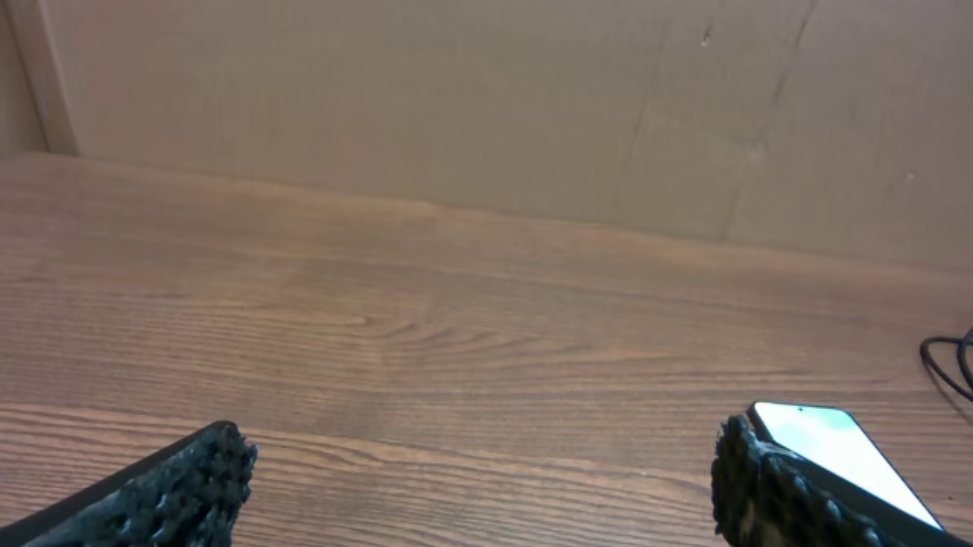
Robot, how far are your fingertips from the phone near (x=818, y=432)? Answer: Around 34.4 cm, I'd say.
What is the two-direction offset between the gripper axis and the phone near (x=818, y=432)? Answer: It's 23.0 cm to the right and 17.5 cm down in the gripper's frame.
